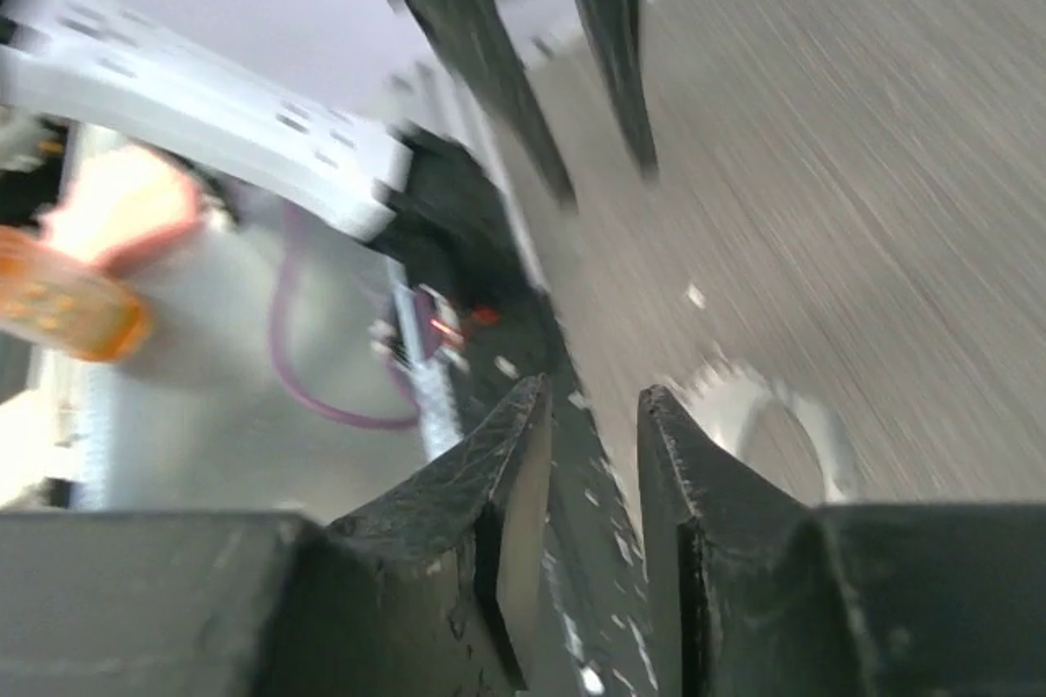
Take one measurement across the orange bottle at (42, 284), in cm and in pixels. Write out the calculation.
True span: about 8.4 cm
Opposite edges: (17, 335), (59, 252)
Span in the image = sqrt((59 - 17)^2 + (335 - 252)^2) = 93 px
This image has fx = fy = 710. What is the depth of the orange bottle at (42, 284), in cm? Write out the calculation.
Distance = focal length * true span / span in the image = 710 * 8.4 / 93 = 64.1 cm
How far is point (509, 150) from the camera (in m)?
0.644
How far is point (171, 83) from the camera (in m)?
0.376
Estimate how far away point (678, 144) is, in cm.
56.9
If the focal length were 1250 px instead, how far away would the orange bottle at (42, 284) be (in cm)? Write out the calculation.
Distance = focal length * true span / span in the image = 1250 * 8.4 / 93 = 112.9 cm
